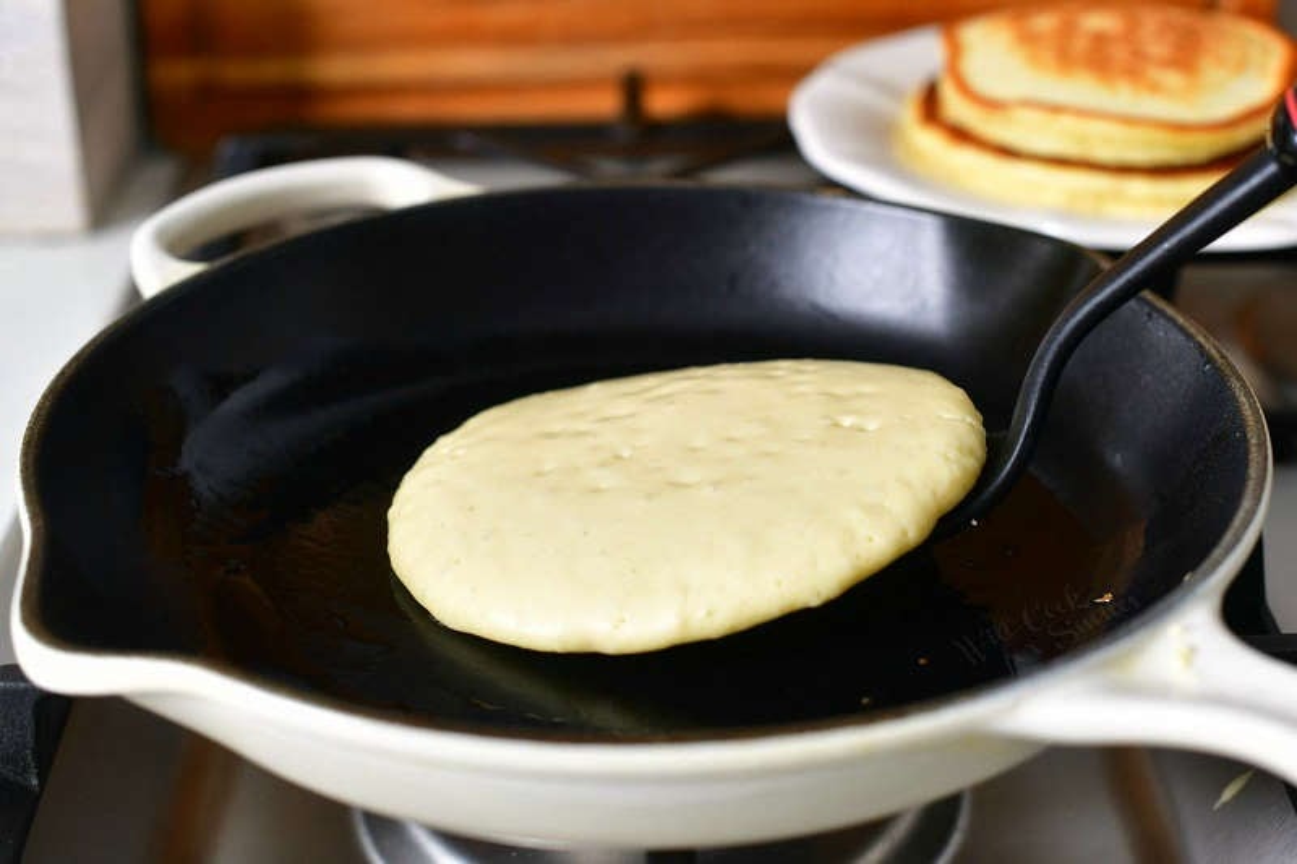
Check: the skillet handle located at (274, 205) nearer than 0.5 metres to camera?

No

Check: the cooked pancake located at (680, 501) nearer than 0.6 metres to camera?

Yes

Check: point (882, 475) nearer than 0.24 metres to camera?

No

Check: point (782, 555) nearer than 0.26 metres to camera?

No

Check: point (754, 308) nearer than 0.3 metres to camera?

No

Check: point (321, 350) nearer than 0.9 metres to camera?

Yes

